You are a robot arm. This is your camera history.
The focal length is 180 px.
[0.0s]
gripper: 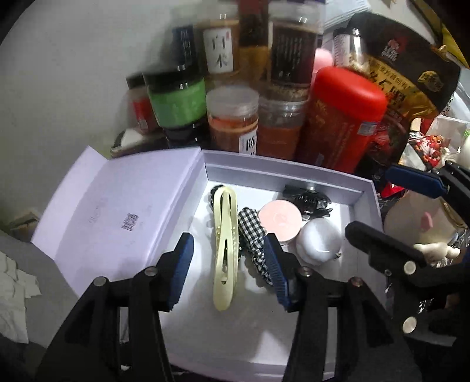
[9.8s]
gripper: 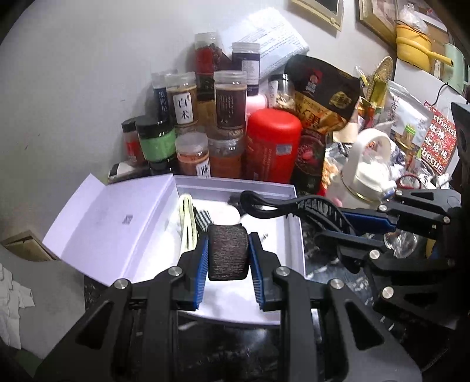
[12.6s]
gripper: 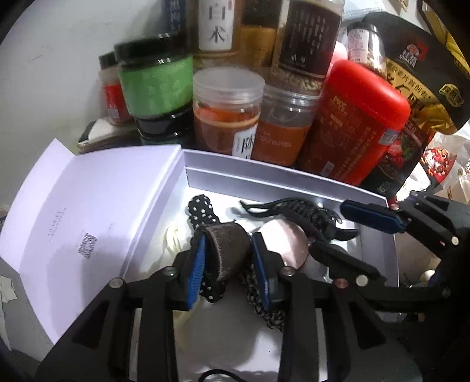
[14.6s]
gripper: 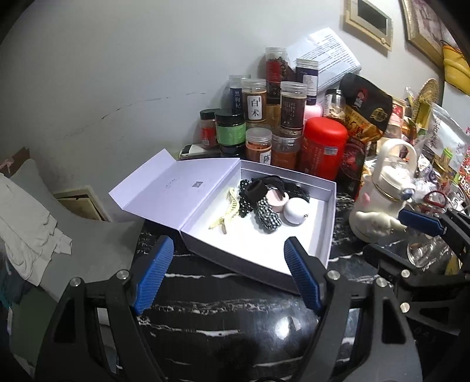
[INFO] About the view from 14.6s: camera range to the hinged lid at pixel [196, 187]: 35.5 centimeters
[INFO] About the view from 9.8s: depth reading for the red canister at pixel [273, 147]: 28.9 centimeters
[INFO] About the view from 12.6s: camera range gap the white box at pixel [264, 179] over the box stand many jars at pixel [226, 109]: 4.1 centimeters
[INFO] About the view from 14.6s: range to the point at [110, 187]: 65.1 centimeters
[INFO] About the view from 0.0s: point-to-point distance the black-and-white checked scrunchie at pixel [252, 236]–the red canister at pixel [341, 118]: 16.0 centimeters
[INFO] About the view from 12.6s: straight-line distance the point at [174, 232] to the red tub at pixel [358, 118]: 20.2 centimeters
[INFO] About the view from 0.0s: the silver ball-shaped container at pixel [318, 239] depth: 15.9 centimeters
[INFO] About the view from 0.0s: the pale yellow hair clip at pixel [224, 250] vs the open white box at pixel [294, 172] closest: the pale yellow hair clip
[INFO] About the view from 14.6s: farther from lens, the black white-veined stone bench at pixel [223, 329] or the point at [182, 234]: the point at [182, 234]
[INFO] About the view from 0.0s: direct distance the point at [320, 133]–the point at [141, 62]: 30.7 centimeters
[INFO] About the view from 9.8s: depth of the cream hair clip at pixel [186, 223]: 26.3 centimeters
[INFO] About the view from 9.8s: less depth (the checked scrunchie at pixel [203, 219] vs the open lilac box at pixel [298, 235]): the open lilac box
